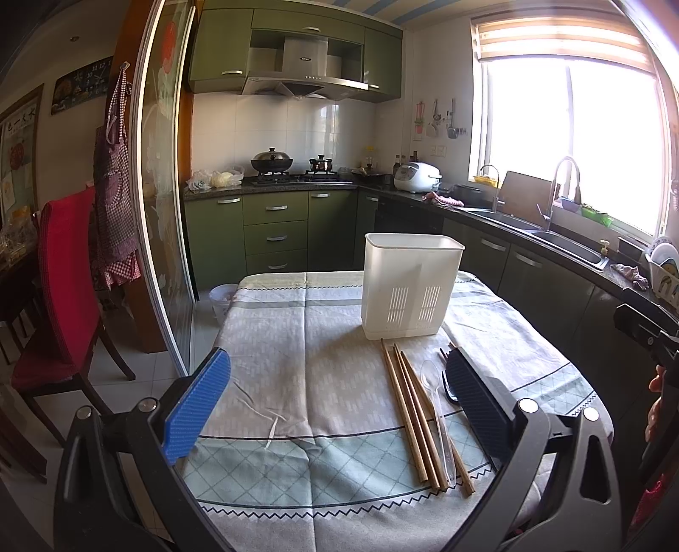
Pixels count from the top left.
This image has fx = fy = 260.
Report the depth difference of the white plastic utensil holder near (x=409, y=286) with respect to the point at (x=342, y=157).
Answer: Roughly -1.9 meters
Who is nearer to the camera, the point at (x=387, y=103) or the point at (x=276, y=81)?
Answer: The point at (x=276, y=81)
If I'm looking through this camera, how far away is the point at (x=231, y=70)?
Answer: Roughly 1.3 meters
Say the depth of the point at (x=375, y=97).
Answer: Roughly 2.0 meters
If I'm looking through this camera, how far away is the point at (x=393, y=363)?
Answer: Roughly 0.4 meters
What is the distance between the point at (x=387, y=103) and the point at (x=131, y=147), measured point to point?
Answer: Roughly 2.3 meters
